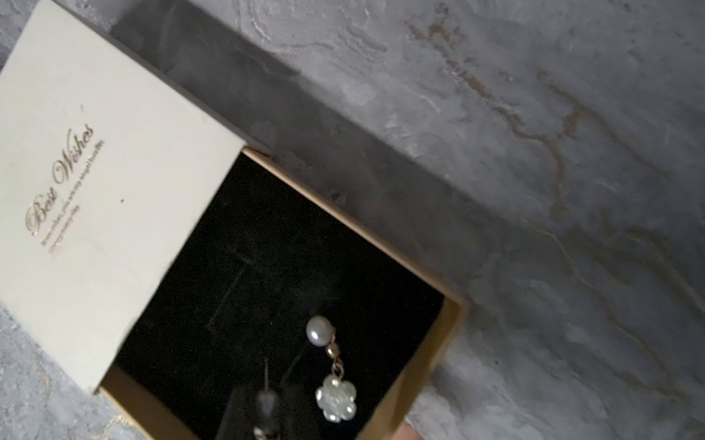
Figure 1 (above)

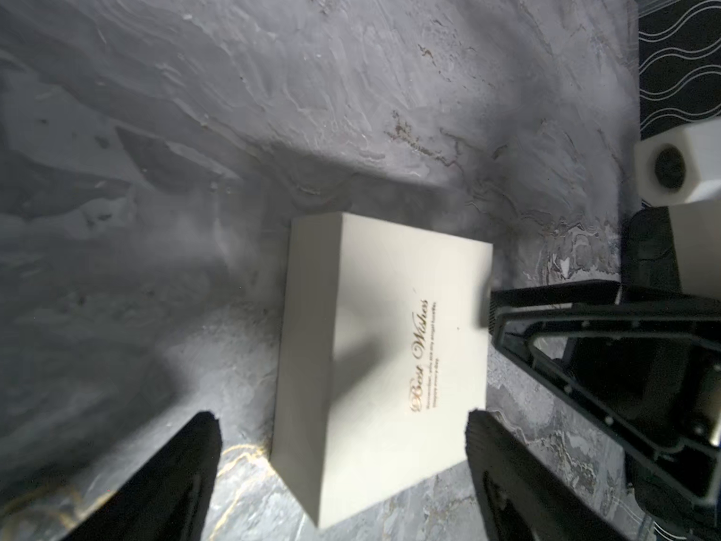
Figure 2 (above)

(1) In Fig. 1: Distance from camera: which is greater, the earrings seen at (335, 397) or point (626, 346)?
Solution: point (626, 346)
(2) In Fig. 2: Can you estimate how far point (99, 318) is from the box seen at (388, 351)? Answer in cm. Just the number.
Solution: 9.1
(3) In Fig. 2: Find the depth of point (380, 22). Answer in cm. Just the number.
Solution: 15.1
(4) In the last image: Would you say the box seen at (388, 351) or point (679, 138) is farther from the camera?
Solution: point (679, 138)
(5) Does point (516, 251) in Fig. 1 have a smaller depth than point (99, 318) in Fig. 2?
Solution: No.
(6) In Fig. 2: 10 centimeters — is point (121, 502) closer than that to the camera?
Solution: Yes.
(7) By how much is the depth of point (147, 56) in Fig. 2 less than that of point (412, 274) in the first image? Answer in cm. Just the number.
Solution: 4.0
